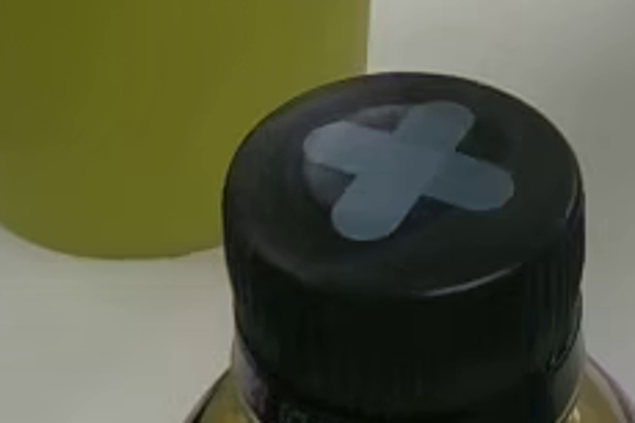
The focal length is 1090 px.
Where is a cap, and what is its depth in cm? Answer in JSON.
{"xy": [385, 277], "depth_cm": 8.0}
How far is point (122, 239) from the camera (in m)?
0.37
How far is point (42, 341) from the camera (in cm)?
35.1
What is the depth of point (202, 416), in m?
0.12
